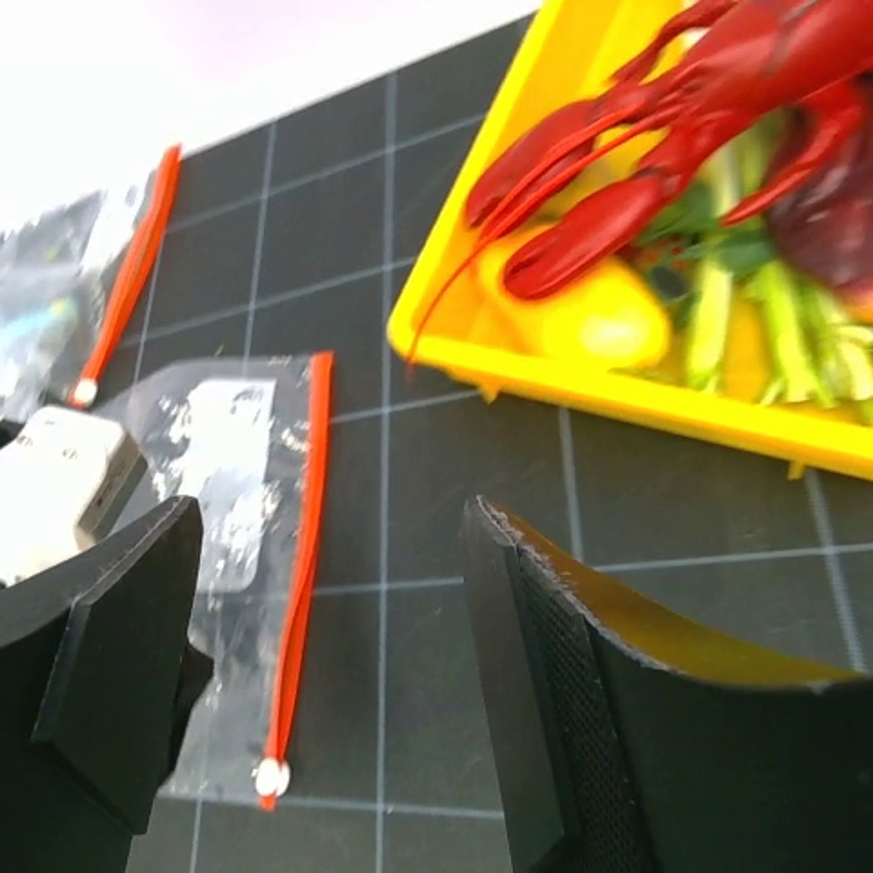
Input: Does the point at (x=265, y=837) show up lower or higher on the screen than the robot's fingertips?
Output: The point at (x=265, y=837) is lower in the image.
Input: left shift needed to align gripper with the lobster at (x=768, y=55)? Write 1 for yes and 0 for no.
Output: 0
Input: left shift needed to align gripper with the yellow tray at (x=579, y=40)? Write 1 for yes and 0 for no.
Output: 0
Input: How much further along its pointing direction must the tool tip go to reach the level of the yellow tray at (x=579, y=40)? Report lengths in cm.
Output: The yellow tray at (x=579, y=40) lies ahead of the gripper tips, along the gripper axis, by 39 cm.
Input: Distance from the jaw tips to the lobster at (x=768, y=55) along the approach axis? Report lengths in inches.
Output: Only counting the approach direction, the lobster at (x=768, y=55) is forward of the fingertip plane by 9 in.
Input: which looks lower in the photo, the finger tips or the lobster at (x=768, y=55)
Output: In the photo, the finger tips appear lower than the lobster at (x=768, y=55).
